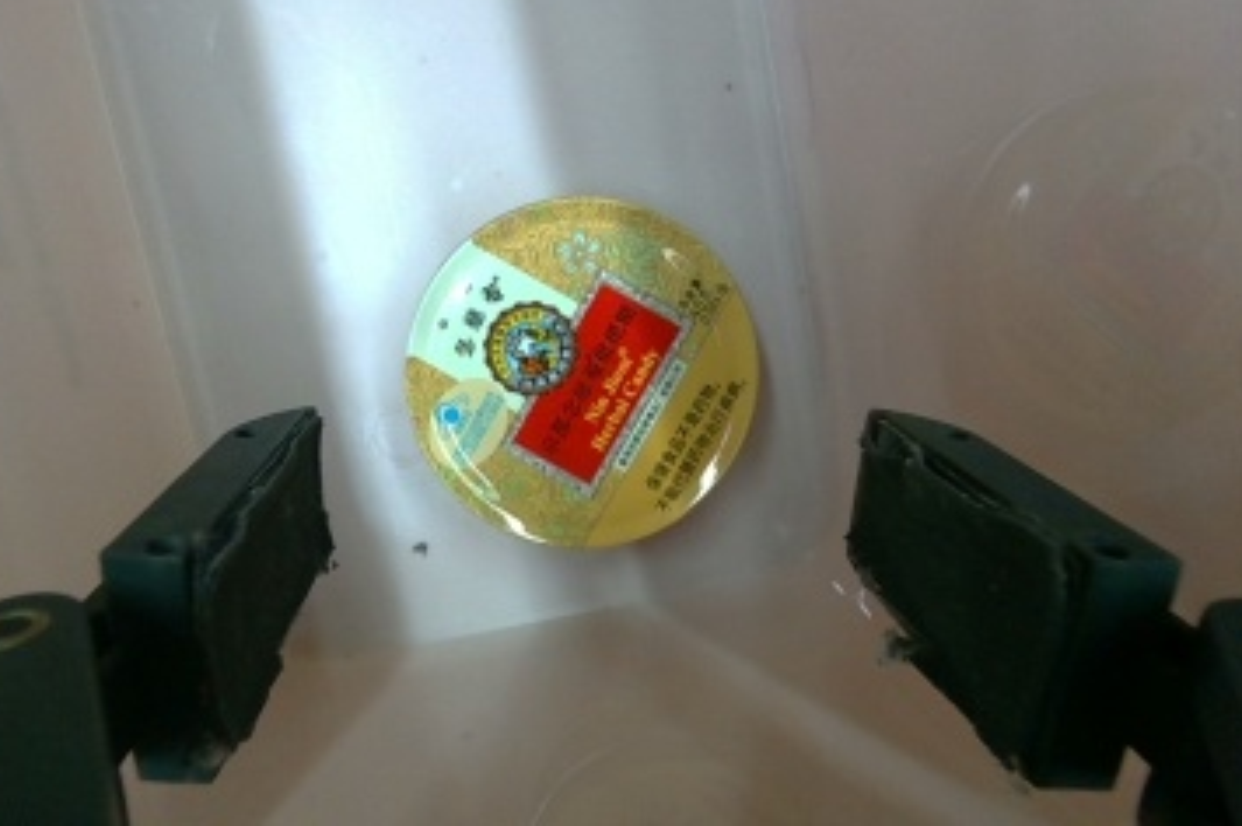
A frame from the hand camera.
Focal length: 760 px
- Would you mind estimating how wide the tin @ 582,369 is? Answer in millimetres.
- 68 millimetres
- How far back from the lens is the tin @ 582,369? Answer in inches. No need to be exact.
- 6 inches
